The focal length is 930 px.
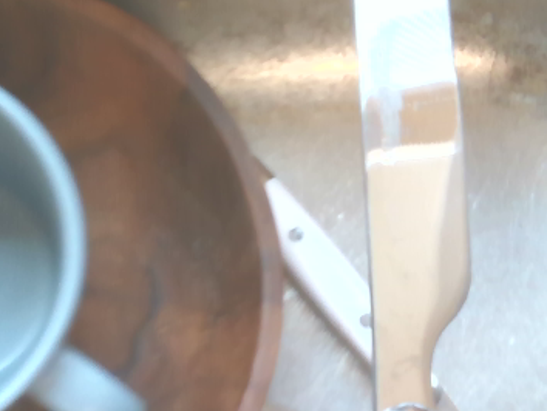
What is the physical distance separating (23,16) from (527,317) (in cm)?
18.9

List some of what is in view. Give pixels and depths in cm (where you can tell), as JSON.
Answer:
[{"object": "knife", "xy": [416, 251]}, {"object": "brown bowl", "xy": [159, 325], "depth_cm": 29.5}]

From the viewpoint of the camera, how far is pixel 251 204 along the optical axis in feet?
0.859

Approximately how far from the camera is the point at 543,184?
1.077 ft

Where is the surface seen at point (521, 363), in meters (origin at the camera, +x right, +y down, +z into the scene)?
(0.082, 0.053, 0.316)

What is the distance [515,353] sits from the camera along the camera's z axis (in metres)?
0.316

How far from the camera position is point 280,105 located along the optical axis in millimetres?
319

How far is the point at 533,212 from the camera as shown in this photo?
326 mm

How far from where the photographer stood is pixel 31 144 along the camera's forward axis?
22.6 centimetres

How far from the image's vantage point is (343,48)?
0.324 meters

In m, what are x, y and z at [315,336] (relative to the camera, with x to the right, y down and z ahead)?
(0.014, 0.044, 0.313)

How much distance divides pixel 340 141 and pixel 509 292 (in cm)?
7.6

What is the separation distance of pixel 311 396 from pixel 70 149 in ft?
0.371

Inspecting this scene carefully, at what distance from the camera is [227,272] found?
0.282 metres
